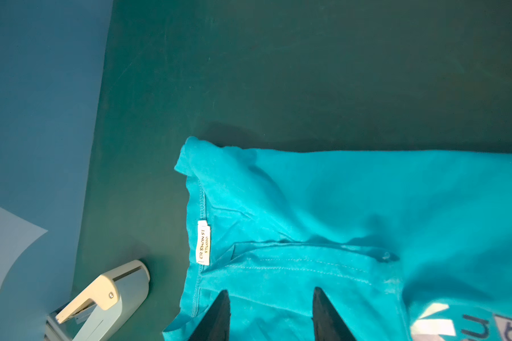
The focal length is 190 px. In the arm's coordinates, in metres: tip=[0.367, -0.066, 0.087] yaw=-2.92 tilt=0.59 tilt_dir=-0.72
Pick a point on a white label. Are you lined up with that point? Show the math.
White label: pixel (204, 242)
Going straight down, the gripper lands at: (298, 246)
Error right in the image ≈ -0.095 m
Error up in the image ≈ -0.009 m (as if seen from straight overhead; perspective puts the point's pixel above the landing spot)
Image right, in the arm's axes = (cos(yaw), sin(yaw)) = (cos(-2.92), sin(-2.92)) = (-0.976, -0.220)
Image up, in the arm's axes = (-sin(yaw), cos(yaw)) = (0.220, -0.976)
Move = error right × image right + error up × image up = -0.095 × (-0.976, -0.220) + (-0.009) × (0.220, -0.976) = (0.091, 0.030) m
Target = tip + move = (0.367, -0.066) + (0.091, 0.030) = (0.458, -0.036) m
Distance to move = √(0.091² + 0.030²) = 0.096 m
Lined up (within 0.02 m)? 0.096 ≥ 0.02, so no
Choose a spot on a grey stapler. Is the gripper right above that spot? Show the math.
Grey stapler: pixel (109, 298)
Going straight down, the gripper lands at: (298, 246)
Error right in the image ≈ -0.205 m
Error up in the image ≈ -0.072 m
Image right, in the arm's axes = (cos(yaw), sin(yaw)) = (cos(-2.92), sin(-2.92)) = (-0.976, -0.220)
Image up, in the arm's axes = (-sin(yaw), cos(yaw)) = (0.220, -0.976)
Move = error right × image right + error up × image up = -0.205 × (-0.976, -0.220) + (-0.072) × (0.220, -0.976) = (0.184, 0.115) m
Target = tip + move = (0.367, -0.066) + (0.184, 0.115) = (0.551, 0.049) m
Distance to move = √(0.184² + 0.115²) = 0.217 m
Lined up (within 0.02 m)? 0.217 ≥ 0.02, so no
